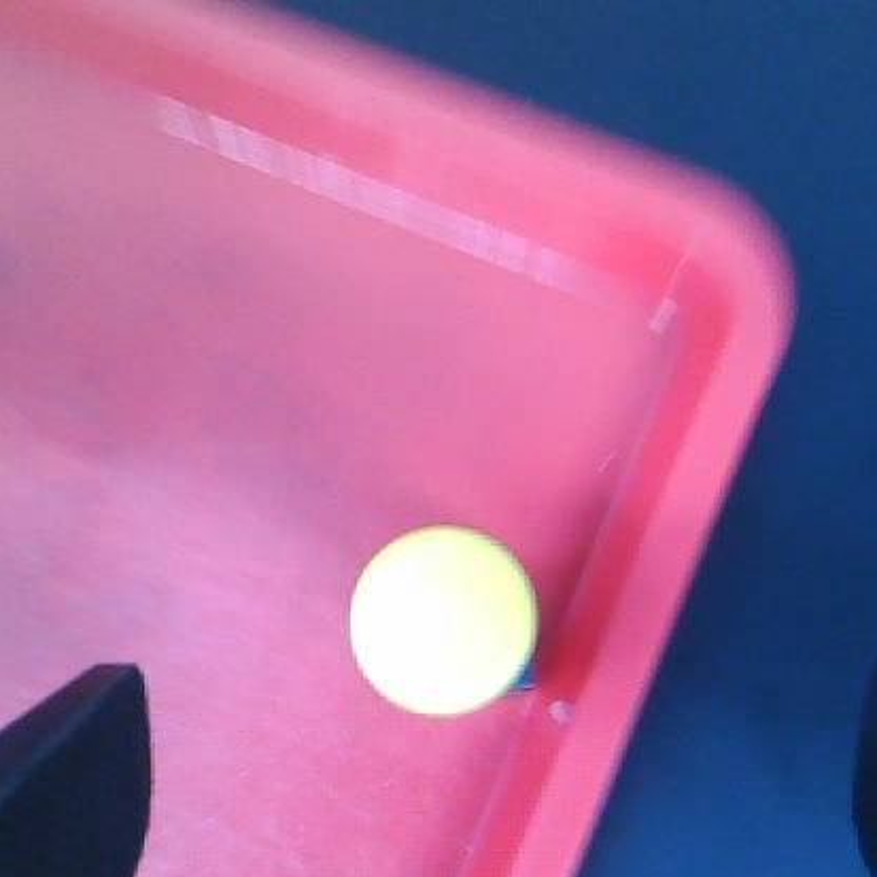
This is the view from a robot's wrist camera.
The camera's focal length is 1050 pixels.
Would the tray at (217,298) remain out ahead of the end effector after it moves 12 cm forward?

Yes

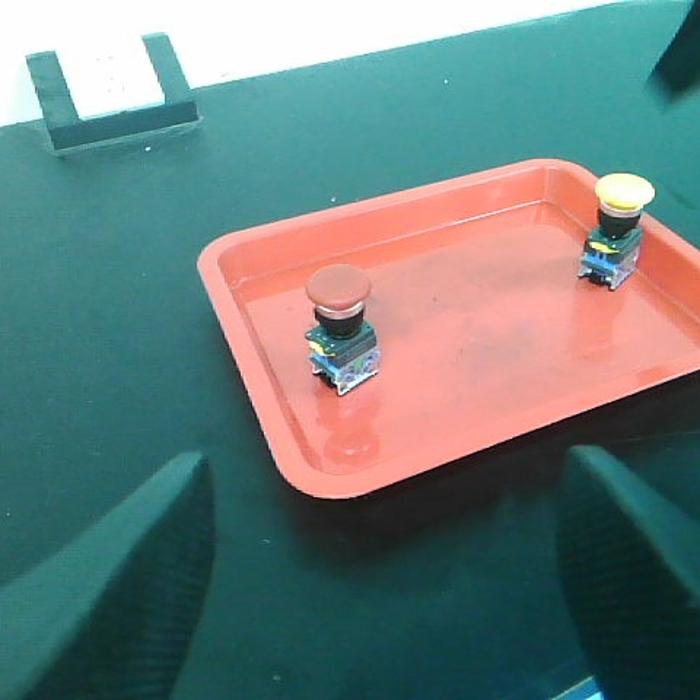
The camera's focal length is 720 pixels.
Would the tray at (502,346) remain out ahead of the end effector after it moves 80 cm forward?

No

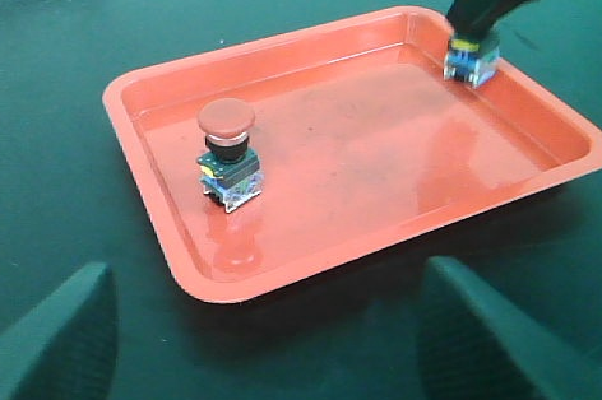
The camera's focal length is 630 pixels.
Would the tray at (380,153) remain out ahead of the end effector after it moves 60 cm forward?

No

